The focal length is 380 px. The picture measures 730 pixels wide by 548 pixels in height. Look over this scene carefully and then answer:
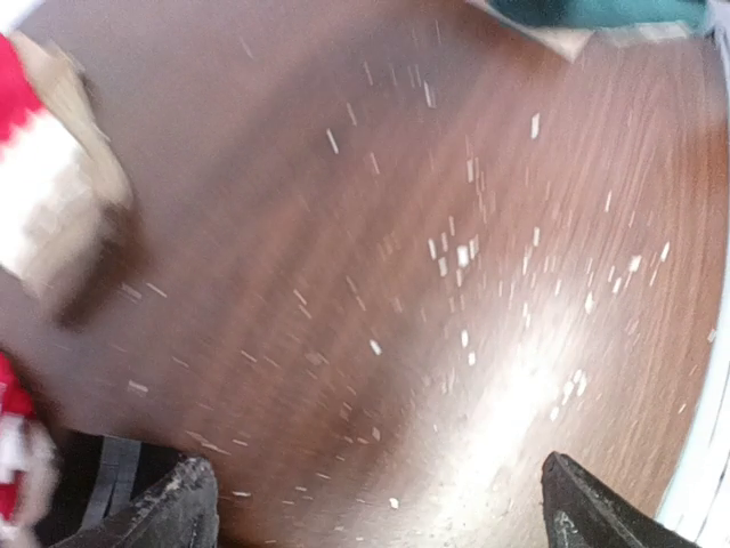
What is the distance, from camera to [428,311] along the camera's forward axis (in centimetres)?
18.3

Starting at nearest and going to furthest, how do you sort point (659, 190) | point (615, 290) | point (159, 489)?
point (159, 489)
point (615, 290)
point (659, 190)

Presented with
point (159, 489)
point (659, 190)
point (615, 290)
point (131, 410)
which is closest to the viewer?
point (159, 489)

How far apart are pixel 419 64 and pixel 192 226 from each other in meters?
0.174

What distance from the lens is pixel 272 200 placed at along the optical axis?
7.53 inches

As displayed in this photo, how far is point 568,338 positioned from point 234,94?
0.241 metres

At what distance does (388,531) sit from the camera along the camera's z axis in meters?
0.155

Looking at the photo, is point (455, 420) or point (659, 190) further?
point (659, 190)

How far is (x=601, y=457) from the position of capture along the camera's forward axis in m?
0.170

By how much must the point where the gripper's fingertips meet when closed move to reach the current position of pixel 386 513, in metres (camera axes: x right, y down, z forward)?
(0.004, 0.054, 0.064)

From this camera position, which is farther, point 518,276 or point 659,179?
point 659,179

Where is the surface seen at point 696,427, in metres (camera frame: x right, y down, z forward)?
(0.208, 0.092, 0.177)

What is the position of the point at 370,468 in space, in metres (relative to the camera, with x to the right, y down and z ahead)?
(-0.003, 0.084, 0.163)

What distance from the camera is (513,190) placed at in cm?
20.5

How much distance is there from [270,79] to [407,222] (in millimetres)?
129

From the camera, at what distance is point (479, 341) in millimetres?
181

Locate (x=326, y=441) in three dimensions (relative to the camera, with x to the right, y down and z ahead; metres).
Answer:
(-0.022, 0.071, 0.164)

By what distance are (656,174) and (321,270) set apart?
0.246m

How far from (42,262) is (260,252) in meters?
0.134

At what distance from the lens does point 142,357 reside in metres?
0.166

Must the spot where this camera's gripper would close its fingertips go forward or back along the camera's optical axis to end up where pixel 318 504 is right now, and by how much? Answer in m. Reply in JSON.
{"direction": "forward", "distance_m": 0.063}

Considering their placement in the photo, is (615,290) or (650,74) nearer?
(615,290)

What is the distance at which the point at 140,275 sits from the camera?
176 mm

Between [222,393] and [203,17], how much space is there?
27.1cm

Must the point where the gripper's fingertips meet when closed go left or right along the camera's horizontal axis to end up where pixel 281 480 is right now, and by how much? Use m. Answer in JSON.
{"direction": "left", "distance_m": 0.045}

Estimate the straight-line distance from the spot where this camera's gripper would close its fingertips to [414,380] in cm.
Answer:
8.3

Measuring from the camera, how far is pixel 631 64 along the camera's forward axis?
25.4cm
